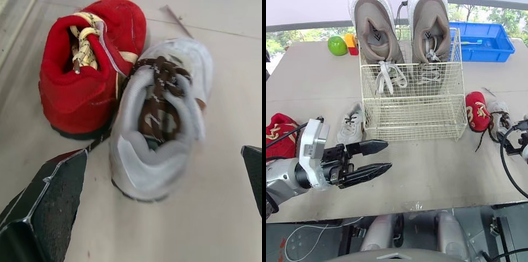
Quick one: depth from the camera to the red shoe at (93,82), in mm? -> Approx. 145 mm.
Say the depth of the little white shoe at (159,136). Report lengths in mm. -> Approx. 138 mm.
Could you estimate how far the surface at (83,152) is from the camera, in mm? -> Approx. 98 mm.
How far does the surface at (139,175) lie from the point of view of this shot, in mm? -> Approx. 133 mm.
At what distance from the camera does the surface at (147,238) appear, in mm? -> Approx. 132 mm.
